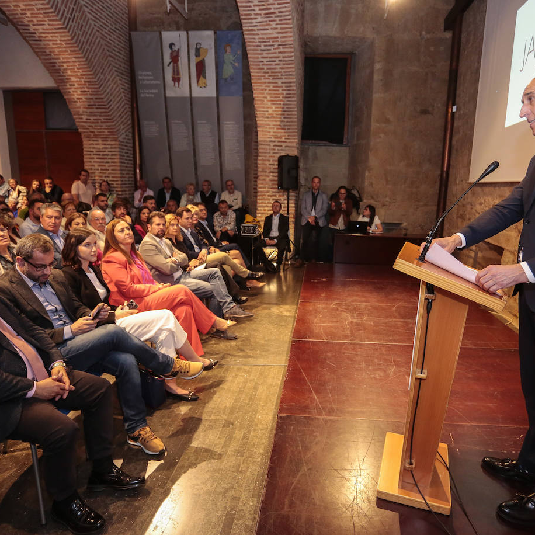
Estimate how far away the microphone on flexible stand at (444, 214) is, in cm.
160.3
